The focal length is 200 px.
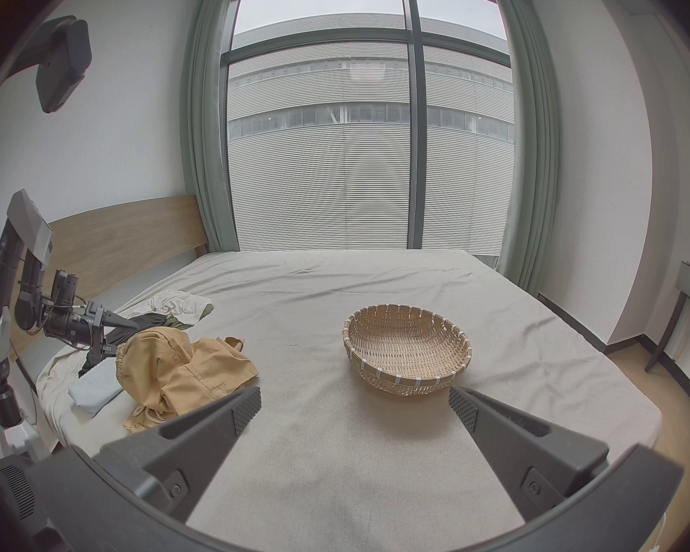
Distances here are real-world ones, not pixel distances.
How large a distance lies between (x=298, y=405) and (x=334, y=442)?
103 millimetres

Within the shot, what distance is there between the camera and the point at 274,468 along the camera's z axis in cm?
22.5

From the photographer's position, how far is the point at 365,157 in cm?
131.6

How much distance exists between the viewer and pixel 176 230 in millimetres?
1150

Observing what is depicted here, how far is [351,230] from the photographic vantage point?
1.496 meters

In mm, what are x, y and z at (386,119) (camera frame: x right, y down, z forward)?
(275, -1095, 1210)

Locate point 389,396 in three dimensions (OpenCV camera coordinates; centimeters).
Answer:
(8.3, 22.7, 34.3)

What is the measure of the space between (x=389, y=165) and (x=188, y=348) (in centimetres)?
149.0

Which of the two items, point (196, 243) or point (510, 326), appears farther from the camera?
point (196, 243)

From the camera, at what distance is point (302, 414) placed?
12.61 inches

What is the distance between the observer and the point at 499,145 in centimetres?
107.9

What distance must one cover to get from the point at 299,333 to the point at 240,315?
0.253 meters

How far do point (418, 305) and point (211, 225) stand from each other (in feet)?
5.079

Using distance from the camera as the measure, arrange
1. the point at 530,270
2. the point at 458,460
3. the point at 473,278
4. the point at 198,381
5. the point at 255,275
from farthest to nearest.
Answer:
the point at 530,270
the point at 255,275
the point at 473,278
the point at 198,381
the point at 458,460

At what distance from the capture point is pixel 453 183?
1231 mm

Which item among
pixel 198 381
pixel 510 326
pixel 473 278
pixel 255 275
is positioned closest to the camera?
pixel 198 381

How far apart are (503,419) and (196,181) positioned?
1.837m

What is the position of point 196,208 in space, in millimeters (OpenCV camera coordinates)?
(-1143, -524, 1341)

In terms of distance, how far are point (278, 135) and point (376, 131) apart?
701mm

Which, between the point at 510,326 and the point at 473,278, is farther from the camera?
the point at 473,278

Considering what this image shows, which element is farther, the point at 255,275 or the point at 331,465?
the point at 255,275

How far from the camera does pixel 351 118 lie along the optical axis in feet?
4.007

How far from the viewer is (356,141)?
1.278 meters
